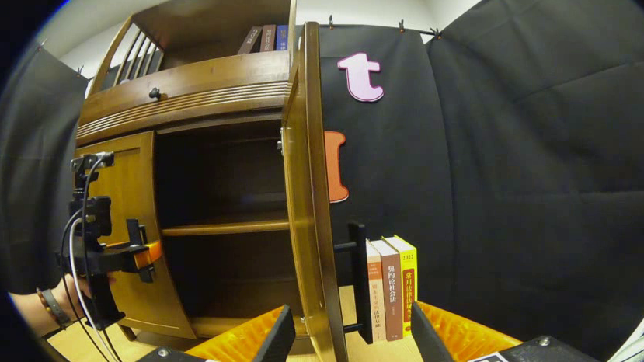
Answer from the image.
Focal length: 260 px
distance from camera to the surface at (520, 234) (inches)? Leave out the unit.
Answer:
29.4
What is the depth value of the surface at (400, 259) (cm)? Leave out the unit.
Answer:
54.1
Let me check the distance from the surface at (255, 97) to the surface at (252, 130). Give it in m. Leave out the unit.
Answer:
0.138
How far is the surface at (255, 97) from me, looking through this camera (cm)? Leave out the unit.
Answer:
46.2
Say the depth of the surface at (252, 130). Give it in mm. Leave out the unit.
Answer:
585
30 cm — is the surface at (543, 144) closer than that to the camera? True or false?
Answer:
false
